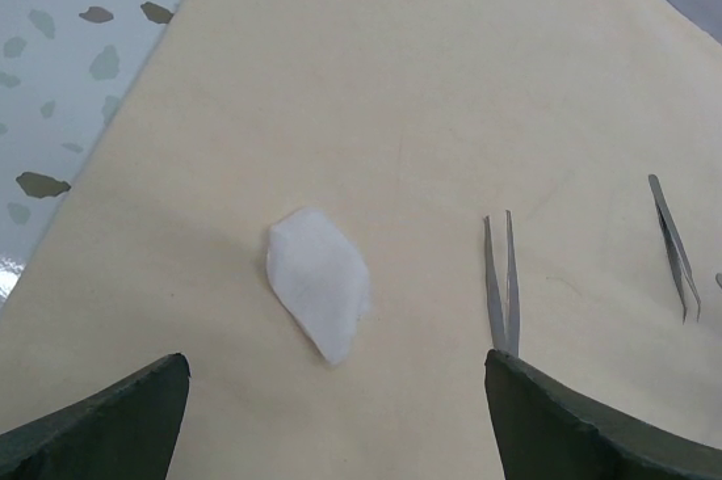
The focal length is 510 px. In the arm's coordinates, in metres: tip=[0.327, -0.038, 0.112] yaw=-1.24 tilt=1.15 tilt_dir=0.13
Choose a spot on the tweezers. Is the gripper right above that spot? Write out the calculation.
Tweezers: pixel (504, 335)
Where the gripper would land: (255, 380)
Gap right in the image ≈ 0.146 m
Gap up in the image ≈ 0.030 m
Image right, in the arm's axes = (cos(yaw), sin(yaw)) = (cos(-1.24), sin(-1.24)) = (0.325, -0.946)
Image up, in the arm's axes = (-sin(yaw), cos(yaw)) = (0.946, 0.325)
Move = gap right × image right + gap up × image up = 0.146 × (0.325, -0.946) + 0.030 × (0.946, 0.325) = (0.076, -0.128) m
Target = tip + move = (0.327, -0.038) + (0.076, -0.128) = (0.403, -0.166) m
Length of the move = √(0.076² + (-0.128)²) = 0.149 m
Lined up (within 0.02 m)? 0.149 ≥ 0.02, so no
